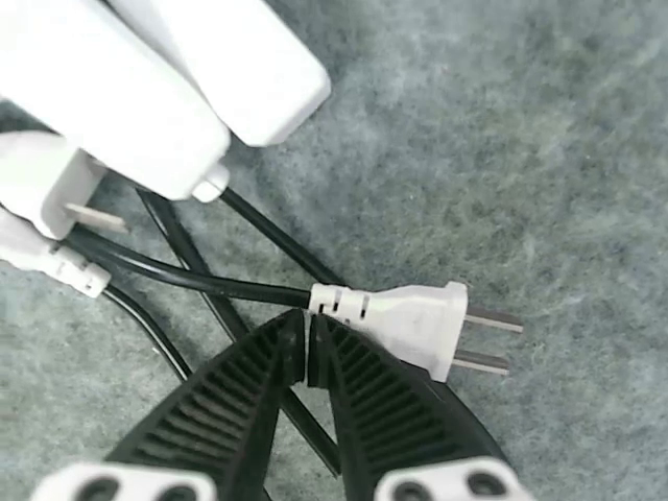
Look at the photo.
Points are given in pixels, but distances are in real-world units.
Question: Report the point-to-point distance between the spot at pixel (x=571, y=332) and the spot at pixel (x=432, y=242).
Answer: Roughly 4.9 centimetres.

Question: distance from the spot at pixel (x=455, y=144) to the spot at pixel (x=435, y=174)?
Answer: Close to 0.9 centimetres.

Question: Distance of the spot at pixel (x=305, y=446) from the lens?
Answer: 14.2 centimetres, roughly.

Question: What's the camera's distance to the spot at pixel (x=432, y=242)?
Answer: About 12.8 centimetres from the camera.

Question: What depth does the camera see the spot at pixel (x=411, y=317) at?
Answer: The depth is 11.7 centimetres.

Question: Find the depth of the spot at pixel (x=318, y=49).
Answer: Maybe 11.4 centimetres.

